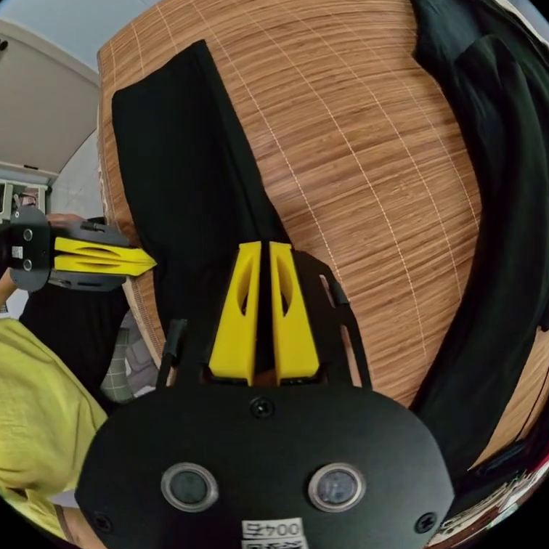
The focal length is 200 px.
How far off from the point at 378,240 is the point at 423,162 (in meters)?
0.103

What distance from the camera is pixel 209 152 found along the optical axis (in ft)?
0.595

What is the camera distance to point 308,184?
0.597ft

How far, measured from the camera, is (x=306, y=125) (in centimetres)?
17.1

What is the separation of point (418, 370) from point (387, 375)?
0.137ft

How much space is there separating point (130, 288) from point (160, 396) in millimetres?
246

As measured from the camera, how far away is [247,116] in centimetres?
17.7

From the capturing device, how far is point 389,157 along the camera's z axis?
16.5 centimetres

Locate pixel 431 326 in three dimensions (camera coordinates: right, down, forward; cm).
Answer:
(17.4, 6.2, 18.4)

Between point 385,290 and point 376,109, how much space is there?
19.5 cm

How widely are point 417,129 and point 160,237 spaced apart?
31.9 centimetres

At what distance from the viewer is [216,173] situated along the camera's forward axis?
0.184 metres

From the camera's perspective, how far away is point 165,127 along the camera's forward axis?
0.183m

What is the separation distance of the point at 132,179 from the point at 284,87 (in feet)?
0.718

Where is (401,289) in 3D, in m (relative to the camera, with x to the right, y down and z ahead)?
(0.130, 0.018, 0.184)

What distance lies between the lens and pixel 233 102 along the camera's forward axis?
0.577 feet

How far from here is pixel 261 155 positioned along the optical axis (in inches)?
7.19

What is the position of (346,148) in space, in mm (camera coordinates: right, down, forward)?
(74, -124, 170)
